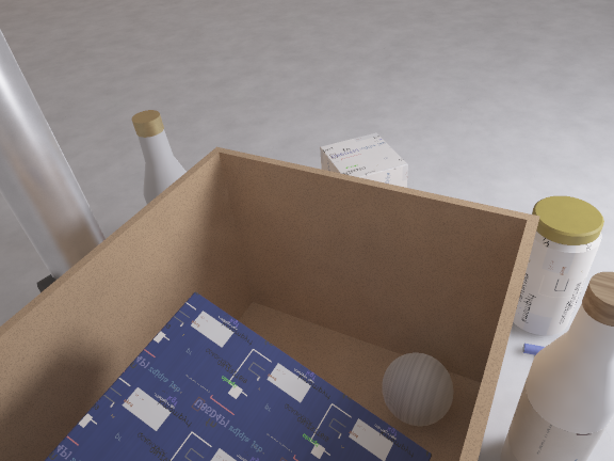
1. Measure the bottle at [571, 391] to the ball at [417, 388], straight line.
14.0 cm
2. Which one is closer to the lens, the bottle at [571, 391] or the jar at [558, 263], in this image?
the bottle
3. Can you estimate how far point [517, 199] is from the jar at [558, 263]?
28.5 cm
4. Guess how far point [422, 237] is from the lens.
42.4 cm
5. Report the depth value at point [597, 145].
82.9 cm
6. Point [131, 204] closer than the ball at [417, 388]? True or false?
false
